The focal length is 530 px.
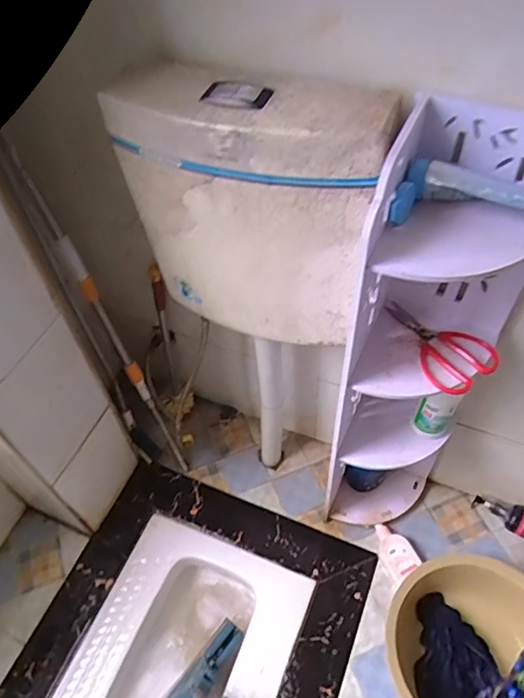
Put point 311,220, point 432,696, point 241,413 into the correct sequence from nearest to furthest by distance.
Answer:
point 311,220
point 432,696
point 241,413

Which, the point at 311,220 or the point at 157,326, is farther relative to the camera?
the point at 157,326

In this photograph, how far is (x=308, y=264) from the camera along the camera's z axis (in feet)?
2.370

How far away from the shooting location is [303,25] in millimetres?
623

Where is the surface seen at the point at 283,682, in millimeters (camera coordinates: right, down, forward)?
(44, 671, 1058)

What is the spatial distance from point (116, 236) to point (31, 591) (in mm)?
819

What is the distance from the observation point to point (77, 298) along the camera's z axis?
110.4 cm

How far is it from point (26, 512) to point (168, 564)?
0.375 m

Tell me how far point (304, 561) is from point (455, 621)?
1.075 ft

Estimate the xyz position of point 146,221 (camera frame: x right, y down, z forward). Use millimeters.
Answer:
(-177, -196, 809)

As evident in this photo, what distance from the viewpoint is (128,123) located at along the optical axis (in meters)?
0.651

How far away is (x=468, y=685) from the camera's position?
0.977 m

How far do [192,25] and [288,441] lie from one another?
97.3 cm

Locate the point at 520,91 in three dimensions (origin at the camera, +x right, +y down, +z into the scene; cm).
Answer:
(30.3, -30.1, 61.7)

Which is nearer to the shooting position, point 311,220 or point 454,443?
point 311,220

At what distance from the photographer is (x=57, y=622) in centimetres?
114.5

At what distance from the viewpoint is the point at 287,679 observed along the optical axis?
41.78 inches

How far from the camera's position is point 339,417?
0.854m

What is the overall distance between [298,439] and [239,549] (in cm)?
31.0

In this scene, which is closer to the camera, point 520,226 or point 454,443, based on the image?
point 520,226

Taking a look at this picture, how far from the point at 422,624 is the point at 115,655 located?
2.129ft

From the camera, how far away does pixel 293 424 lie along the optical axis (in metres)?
1.387

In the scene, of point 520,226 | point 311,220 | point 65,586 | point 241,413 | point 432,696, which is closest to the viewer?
point 520,226
